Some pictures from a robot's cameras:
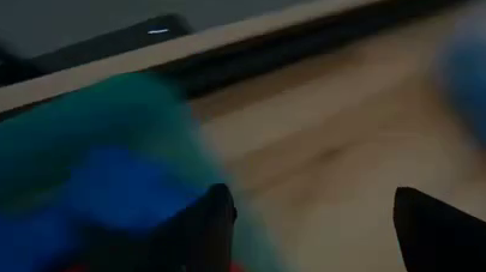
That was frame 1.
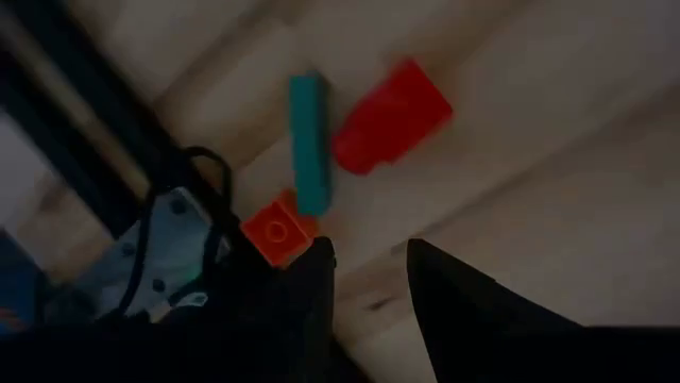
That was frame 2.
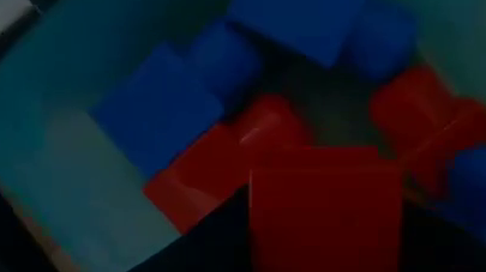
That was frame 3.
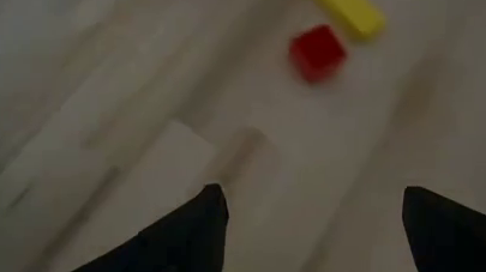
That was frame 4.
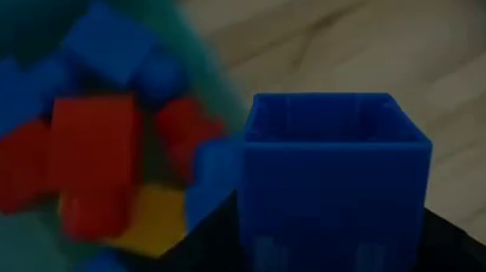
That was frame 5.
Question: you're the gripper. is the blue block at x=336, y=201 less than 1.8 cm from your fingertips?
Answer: nope

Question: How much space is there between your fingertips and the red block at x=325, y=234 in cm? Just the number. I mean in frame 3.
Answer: 3.3

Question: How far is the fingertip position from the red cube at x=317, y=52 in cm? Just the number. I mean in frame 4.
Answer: 19.0

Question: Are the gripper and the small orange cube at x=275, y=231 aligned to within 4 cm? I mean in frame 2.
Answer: nope

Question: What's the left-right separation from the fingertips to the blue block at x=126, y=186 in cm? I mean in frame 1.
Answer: left: 7.9

